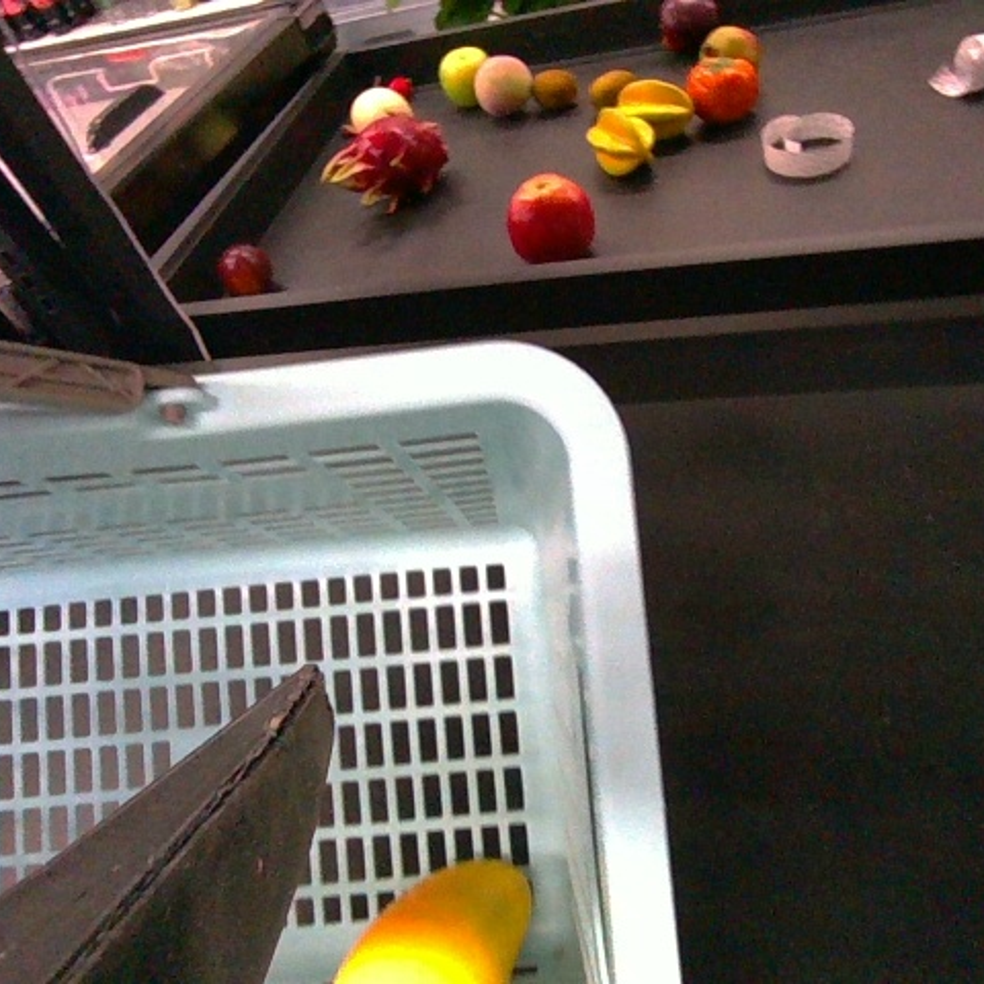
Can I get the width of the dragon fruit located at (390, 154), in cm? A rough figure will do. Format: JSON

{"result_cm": 12}

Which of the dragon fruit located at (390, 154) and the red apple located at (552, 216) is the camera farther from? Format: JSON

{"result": "dragon fruit"}

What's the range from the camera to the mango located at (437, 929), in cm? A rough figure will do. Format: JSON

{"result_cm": 33}

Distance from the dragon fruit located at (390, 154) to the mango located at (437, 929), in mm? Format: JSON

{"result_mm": 939}

